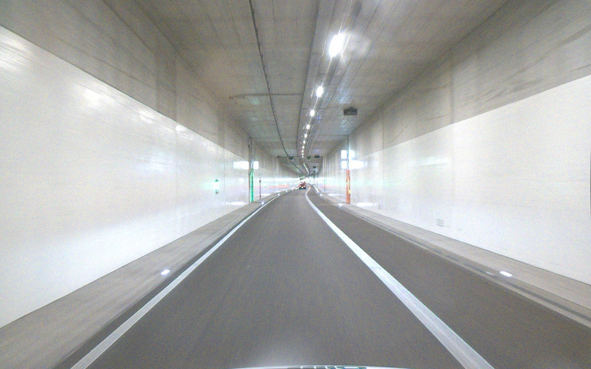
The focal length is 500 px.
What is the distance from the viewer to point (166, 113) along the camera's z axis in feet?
40.2

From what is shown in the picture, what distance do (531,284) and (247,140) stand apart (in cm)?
2866

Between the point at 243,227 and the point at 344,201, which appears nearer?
the point at 243,227

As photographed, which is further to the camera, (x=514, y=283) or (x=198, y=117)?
(x=198, y=117)

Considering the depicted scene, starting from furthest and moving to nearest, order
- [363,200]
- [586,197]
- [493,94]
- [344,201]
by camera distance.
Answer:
[344,201] → [363,200] → [493,94] → [586,197]

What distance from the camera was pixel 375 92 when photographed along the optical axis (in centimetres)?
1942

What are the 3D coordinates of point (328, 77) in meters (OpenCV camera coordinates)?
(0.96, -3.34, 16.76)

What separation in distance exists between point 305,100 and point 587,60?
13570 mm

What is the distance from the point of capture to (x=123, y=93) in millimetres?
9034

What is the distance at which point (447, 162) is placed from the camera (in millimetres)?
14081

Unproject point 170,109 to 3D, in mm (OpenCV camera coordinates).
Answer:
(-3296, -1750, 12571)

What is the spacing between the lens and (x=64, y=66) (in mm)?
6658

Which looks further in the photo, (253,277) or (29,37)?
(253,277)

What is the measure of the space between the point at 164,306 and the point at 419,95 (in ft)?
42.7

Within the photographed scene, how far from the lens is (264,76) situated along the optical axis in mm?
16491

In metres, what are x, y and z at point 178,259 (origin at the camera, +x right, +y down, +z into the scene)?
(-2.50, 1.52, 10.14)

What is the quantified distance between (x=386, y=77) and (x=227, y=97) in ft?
22.3

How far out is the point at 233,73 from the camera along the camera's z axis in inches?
625

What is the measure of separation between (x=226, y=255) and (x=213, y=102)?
10258 mm

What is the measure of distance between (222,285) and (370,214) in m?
19.3

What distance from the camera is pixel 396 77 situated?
55.3 ft

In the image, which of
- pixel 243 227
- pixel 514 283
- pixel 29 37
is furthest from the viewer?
pixel 243 227

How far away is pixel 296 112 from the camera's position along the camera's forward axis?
81.6ft
